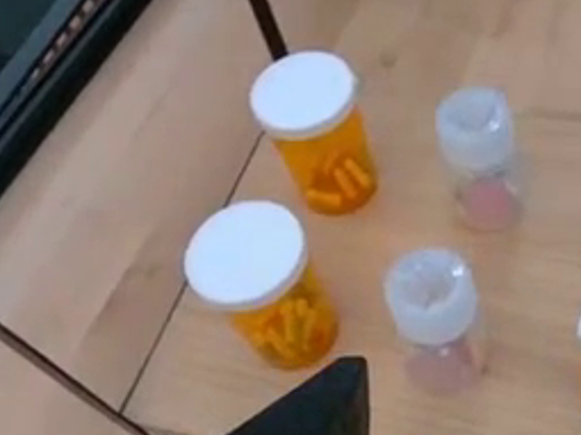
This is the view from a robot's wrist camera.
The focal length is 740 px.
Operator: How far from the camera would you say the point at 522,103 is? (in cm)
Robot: ~42.6 cm
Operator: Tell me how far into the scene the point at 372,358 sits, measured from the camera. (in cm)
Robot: ~31.0 cm
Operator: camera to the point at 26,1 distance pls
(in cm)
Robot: ~229.3 cm
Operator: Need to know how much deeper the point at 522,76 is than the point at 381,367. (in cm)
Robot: ~13.3 cm
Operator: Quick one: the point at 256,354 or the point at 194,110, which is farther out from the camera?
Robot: The point at 194,110
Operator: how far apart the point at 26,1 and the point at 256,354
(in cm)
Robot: ~218.7 cm
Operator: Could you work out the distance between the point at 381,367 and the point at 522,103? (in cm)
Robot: ~20.4 cm
